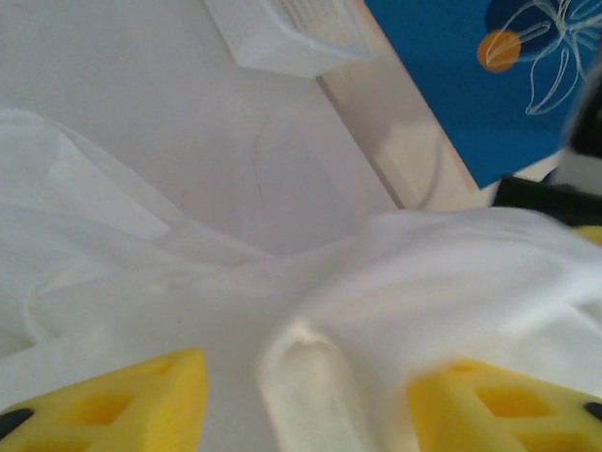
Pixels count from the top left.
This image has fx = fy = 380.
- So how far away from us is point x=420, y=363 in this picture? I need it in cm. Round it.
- about 8cm
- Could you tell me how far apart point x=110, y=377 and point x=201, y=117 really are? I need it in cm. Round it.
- about 39cm
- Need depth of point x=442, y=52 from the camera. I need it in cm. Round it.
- about 63cm
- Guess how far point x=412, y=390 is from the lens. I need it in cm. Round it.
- about 9cm
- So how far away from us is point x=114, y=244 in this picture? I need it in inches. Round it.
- about 11in
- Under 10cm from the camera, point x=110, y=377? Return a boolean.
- true
